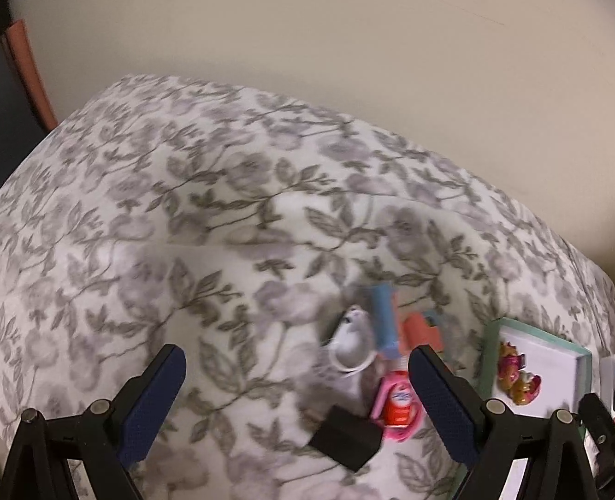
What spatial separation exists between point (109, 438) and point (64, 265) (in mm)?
326

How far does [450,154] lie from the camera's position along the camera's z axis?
412 millimetres

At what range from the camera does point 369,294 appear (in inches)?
11.11

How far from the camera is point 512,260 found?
1.067 ft

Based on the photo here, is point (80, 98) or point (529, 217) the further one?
point (80, 98)

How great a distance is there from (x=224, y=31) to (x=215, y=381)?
55.9 cm

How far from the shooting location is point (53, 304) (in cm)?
23.1

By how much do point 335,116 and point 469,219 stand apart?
26.1 cm

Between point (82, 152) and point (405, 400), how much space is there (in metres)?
0.59

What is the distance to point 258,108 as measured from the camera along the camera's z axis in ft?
1.40

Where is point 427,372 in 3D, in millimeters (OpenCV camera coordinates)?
(45, 44, 91)

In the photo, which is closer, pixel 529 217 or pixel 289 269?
pixel 289 269

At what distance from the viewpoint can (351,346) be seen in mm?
254

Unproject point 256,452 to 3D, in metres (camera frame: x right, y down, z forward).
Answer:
(-0.043, 0.174, 0.197)

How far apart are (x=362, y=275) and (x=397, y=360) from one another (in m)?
0.10

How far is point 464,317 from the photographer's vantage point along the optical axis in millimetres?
278

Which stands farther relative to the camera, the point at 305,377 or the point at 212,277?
the point at 212,277

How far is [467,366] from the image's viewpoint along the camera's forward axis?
9.89 inches

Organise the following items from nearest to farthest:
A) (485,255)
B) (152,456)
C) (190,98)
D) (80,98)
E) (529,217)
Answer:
(152,456)
(485,255)
(529,217)
(190,98)
(80,98)

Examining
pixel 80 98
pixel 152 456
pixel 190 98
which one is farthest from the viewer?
pixel 80 98

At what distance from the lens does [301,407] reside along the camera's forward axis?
0.22 metres

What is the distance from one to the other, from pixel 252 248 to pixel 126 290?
0.15 metres

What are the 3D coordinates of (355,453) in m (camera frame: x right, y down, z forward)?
(0.039, 0.156, 0.176)
